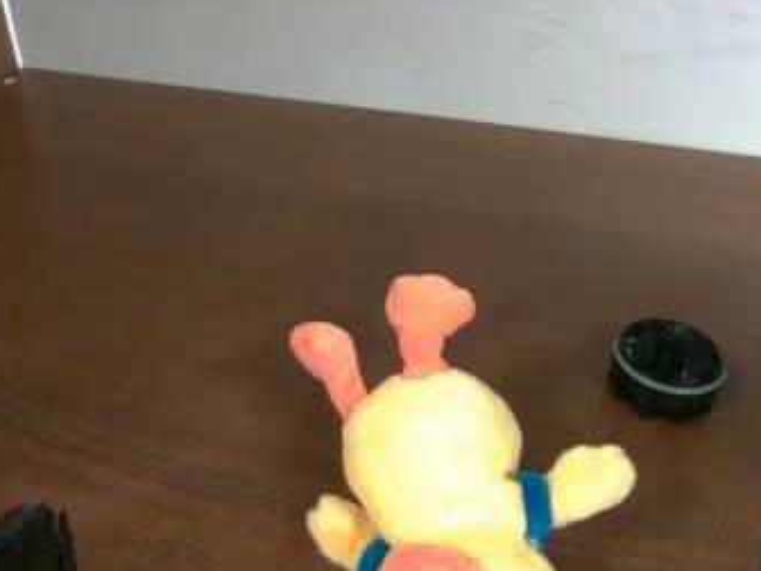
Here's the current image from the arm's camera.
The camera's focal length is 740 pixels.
Which of the small round black cap located at (664, 375) or the yellow plush duck could be slid left, as the camera sees it, without getting any closer to the other? the yellow plush duck
Sweeping a sheet leftward across the whole view, which ends up covered first: the small round black cap located at (664, 375) or the yellow plush duck? the small round black cap
In top-left-origin pixel coordinates, is the y of the small round black cap located at (664, 375) minus the y of the yellow plush duck positive or negative? negative
